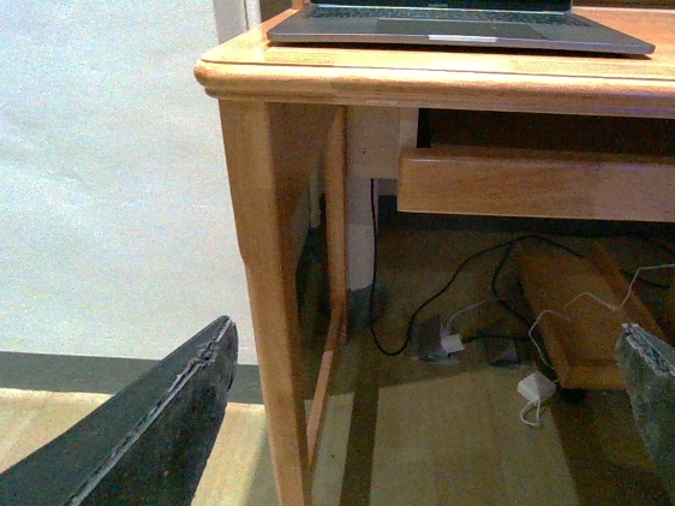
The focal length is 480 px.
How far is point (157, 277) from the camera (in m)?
0.781
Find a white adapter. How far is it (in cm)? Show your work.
Pixel: (535, 387)
Opposite edges: (526, 377), (547, 398)
Apparent size = √((547 - 526)² + (398 - 377)²) = 30 px
Actual size ≈ 5.7 cm
Depth = focal length · actual size / apparent size = 480 · 5.7 / 30 = 91.2 cm
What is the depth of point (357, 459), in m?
0.855
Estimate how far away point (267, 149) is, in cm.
35.4
